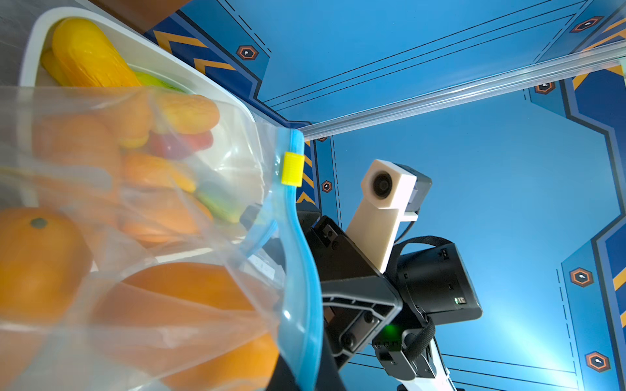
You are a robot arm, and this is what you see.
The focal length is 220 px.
**Question:** Find the depth of pixel [324, 37]. Report lengths in centimeters. Return JSON.
**Answer:** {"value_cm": 45.4}

**Question:** Checking: how far is pixel [344, 147] from my camera right now (centimeters)? Return JSON.
**Answer:** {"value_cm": 86.6}

**Question:** Compare the depth of pixel [355, 322] and pixel [420, 79]. Which is farther? Return JSON.
**Answer:** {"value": "pixel [420, 79]"}

**Question:** I'd like the distance from the camera to pixel [408, 181]. Report lengths in centimeters. Return JSON.
**Answer:** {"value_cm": 16.4}

**Question:** Between pixel [299, 374] and pixel [399, 349], which is further from where the shot was taken? Return JSON.
**Answer:** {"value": "pixel [399, 349]"}

